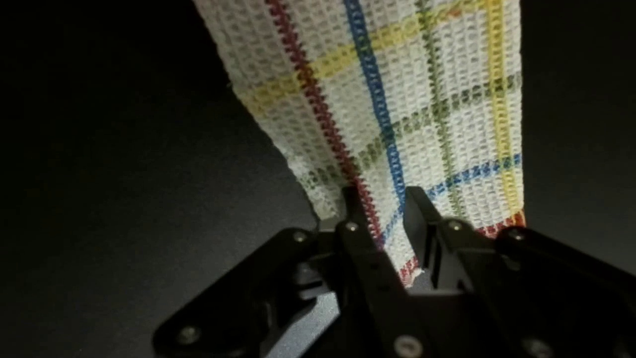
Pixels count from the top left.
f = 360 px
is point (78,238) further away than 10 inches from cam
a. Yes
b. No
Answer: b
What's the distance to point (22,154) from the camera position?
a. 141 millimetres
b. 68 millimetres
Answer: a
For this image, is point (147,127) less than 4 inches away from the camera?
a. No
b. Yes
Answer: a
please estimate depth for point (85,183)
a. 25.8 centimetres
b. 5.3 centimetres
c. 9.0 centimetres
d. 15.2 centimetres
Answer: d
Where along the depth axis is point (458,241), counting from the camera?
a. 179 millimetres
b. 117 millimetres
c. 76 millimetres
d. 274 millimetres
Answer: b
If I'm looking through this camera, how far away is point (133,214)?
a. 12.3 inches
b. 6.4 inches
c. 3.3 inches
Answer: b
